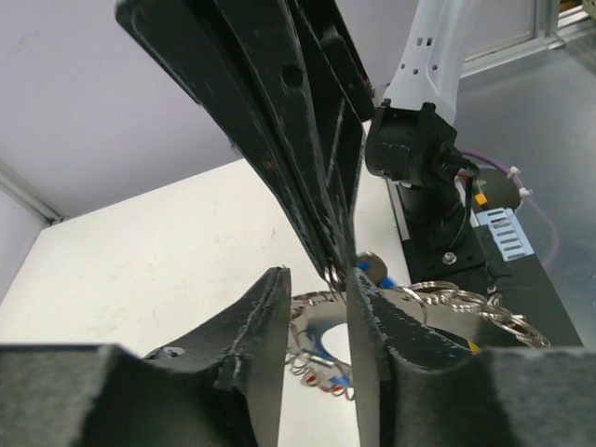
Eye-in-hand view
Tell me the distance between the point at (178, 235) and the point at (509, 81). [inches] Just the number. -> 21.8
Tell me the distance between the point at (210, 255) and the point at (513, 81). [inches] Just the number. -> 20.1
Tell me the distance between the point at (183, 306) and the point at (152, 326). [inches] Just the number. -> 1.9
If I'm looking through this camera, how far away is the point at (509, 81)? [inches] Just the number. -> 22.8
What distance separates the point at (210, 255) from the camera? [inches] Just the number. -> 23.1
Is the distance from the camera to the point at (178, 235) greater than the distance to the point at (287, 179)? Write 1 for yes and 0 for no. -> 1
